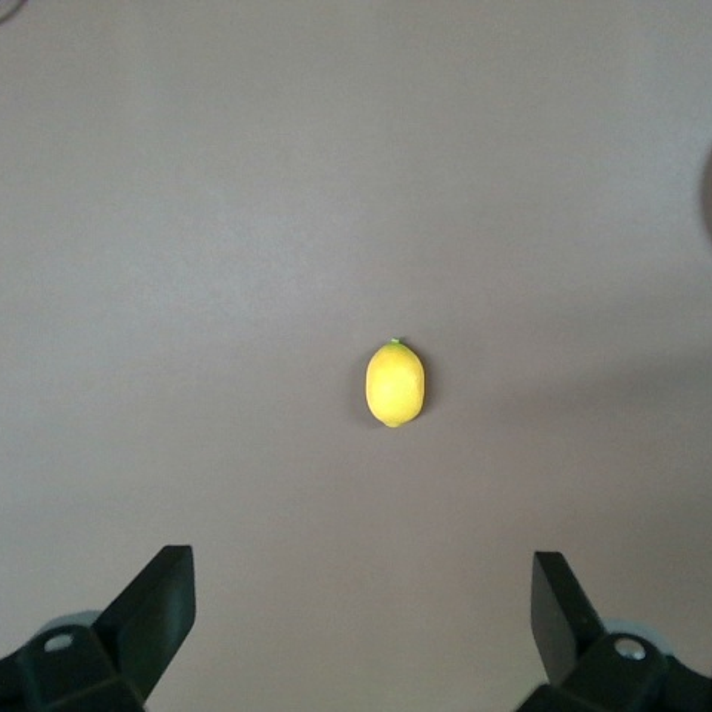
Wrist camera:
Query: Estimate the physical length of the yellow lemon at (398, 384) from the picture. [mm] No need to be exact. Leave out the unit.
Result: 92
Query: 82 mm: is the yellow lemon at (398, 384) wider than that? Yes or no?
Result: No.
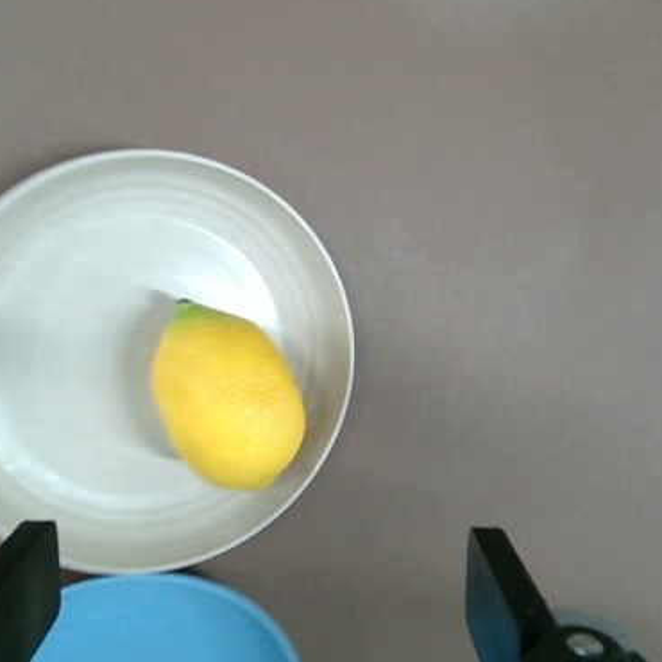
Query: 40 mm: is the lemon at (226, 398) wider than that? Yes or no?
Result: Yes.
